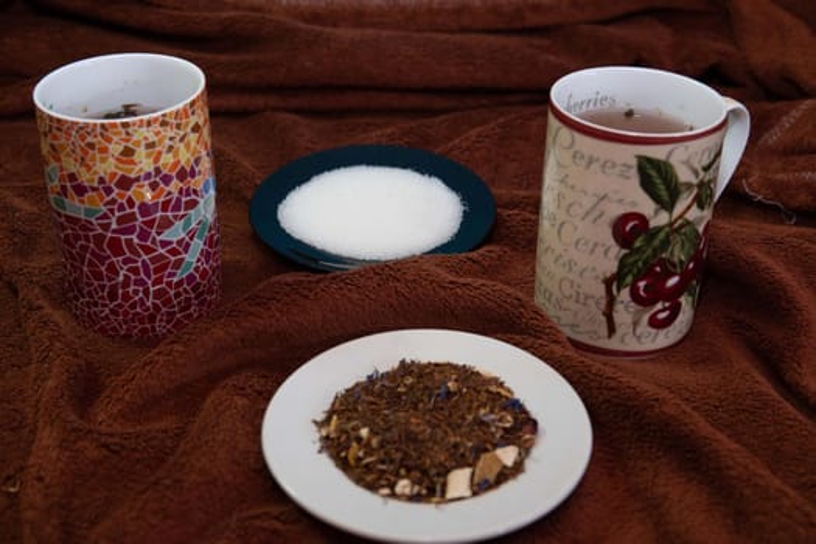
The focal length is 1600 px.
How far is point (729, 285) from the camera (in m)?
0.806
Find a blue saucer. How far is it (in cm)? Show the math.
Pixel: (370, 157)
Edges: (249, 207), (491, 195)
Size in the image = √((491 − 249)² + (207 − 195)²) = 242 px
True size ≈ 13.0 cm
Distance = focal length × true size / size in the image = 1600 × 13.0 / 242 = 86.0 cm
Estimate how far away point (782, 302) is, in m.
0.774
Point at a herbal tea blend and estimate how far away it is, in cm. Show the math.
Pixel: (428, 432)
Edges: (319, 431), (537, 432)
Size in the image = √((537 − 319)² + (432 − 431)²) = 218 px
True size ≈ 9.2 cm
Distance = focal length × true size / size in the image = 1600 × 9.2 / 218 = 67.5 cm
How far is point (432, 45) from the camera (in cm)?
97.7
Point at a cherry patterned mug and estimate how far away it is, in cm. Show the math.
Pixel: (631, 204)
Edges: (603, 353), (656, 70)
Size in the image = √((656 − 603)² + (353 − 70)²) = 288 px
True size ≈ 13.1 cm
Distance = focal length × true size / size in the image = 1600 × 13.1 / 288 = 72.8 cm
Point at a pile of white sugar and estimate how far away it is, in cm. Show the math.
Pixel: (372, 212)
Edges: (278, 212), (462, 213)
Size in the image = √((462 − 278)² + (213 − 212)²) = 184 px
True size ≈ 9.7 cm
Distance = focal length × true size / size in the image = 1600 × 9.7 / 184 = 84.3 cm
